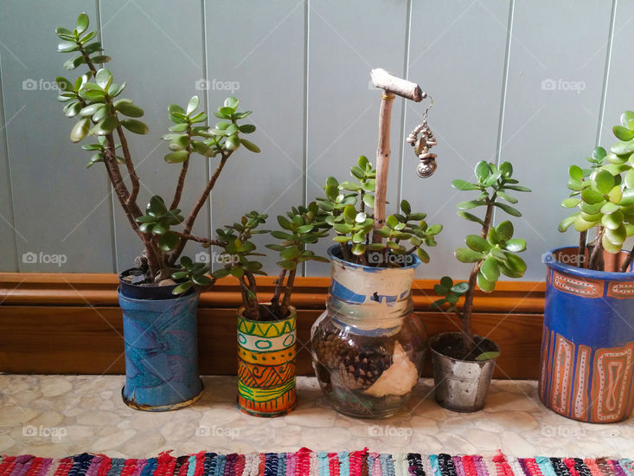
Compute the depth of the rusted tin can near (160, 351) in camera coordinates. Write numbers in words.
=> one hundred one centimetres
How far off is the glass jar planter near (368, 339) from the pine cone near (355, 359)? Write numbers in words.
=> three centimetres
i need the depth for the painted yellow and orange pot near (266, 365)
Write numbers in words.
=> one hundred one centimetres
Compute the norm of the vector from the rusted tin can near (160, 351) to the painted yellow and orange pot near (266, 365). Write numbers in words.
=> twelve centimetres
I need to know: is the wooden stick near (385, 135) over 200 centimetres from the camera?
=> no
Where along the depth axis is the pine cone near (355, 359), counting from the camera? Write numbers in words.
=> one hundred centimetres
